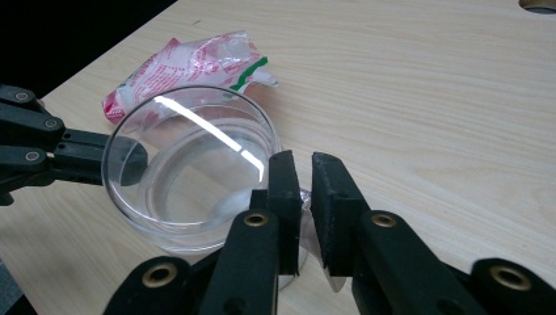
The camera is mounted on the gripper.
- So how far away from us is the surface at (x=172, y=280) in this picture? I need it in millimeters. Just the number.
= 54
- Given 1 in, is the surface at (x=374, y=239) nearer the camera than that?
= No.
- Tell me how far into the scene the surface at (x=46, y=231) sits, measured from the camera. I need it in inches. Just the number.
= 10.5
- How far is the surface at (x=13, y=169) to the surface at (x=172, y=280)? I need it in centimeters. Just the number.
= 12.4
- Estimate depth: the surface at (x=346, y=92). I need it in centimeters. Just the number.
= 29.3
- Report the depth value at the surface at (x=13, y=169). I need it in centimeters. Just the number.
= 12.7
